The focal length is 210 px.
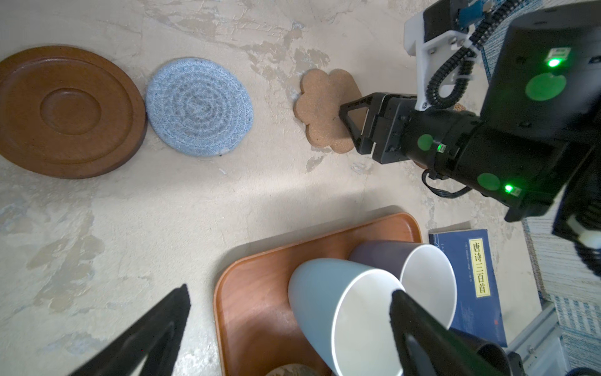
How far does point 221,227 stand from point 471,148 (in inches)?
9.60

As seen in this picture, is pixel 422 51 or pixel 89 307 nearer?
pixel 89 307

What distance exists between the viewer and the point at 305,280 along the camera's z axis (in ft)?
0.679

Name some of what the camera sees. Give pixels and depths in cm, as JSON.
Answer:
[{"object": "tan flower coaster", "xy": [325, 103], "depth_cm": 29.6}]

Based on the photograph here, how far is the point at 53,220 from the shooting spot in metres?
0.176

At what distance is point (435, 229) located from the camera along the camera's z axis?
0.363m

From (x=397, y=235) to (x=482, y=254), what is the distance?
0.637 feet

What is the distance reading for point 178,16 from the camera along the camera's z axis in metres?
0.239

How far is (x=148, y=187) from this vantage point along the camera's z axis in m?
0.206

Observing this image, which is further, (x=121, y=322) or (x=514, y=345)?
(x=514, y=345)

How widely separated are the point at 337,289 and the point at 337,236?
121 millimetres

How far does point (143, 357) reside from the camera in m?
0.064

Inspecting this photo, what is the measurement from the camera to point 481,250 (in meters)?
0.376

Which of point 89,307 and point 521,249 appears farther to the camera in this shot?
point 521,249

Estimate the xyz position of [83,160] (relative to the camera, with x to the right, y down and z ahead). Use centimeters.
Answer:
(-17.7, -1.7, 18.1)

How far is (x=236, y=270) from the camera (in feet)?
0.734

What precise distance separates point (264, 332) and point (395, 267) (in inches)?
6.01

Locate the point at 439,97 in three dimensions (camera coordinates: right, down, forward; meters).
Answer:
(0.148, -0.077, 0.205)
